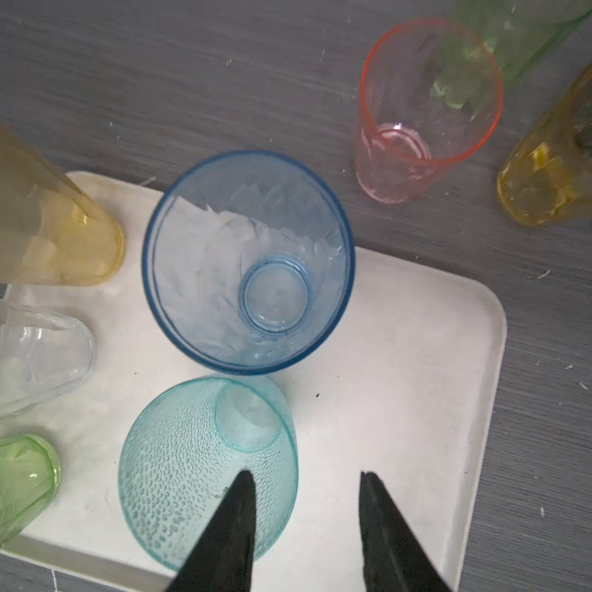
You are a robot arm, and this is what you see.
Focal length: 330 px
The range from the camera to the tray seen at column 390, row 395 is 26 centimeters.
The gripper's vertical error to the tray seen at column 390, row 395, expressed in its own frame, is 9 centimeters down.
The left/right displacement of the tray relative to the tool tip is 6 centimeters right.
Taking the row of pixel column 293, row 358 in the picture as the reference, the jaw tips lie below it.
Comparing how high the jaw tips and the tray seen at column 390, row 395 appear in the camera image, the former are lower.
